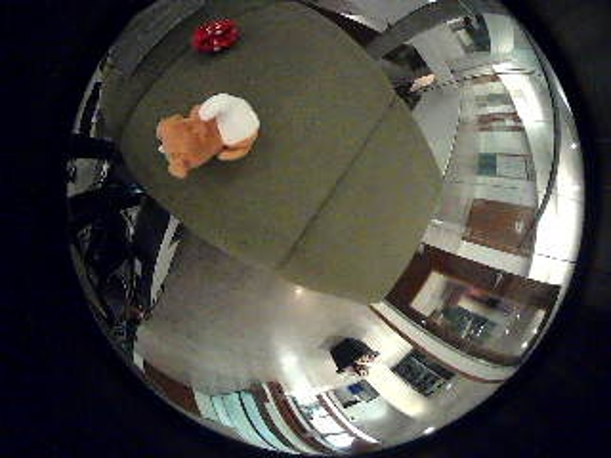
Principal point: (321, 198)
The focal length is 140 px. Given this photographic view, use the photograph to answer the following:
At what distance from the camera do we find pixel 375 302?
51.6 cm

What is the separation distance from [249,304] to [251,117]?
1.046 m

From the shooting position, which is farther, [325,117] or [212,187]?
[325,117]

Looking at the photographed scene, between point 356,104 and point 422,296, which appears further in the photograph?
point 422,296

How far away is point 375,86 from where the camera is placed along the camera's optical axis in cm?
39.2

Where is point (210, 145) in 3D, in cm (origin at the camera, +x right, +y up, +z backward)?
(-17.7, 7.5, -18.1)

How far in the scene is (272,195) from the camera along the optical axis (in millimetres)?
297

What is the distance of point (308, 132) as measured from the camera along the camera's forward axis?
1.035ft

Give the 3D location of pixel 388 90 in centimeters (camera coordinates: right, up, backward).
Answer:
(23.7, 37.6, -42.2)

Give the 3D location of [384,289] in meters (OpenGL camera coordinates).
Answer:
(0.268, -0.420, -0.524)

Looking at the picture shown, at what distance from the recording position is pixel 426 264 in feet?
3.923

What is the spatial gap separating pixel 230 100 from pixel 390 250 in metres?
0.622

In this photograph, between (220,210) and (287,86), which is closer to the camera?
(220,210)

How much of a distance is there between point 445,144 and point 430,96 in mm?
2896

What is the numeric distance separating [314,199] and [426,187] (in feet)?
1.774

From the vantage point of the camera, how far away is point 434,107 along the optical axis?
9.194ft

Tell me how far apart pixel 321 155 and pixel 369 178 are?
16.1 centimetres

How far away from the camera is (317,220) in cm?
34.9

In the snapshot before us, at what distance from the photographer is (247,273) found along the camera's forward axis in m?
0.703

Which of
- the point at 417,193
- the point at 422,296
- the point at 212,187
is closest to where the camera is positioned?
the point at 212,187

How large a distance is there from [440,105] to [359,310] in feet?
15.294

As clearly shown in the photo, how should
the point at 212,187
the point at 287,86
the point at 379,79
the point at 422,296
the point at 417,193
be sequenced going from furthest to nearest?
the point at 422,296 → the point at 417,193 → the point at 379,79 → the point at 287,86 → the point at 212,187

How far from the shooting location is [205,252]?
597 mm
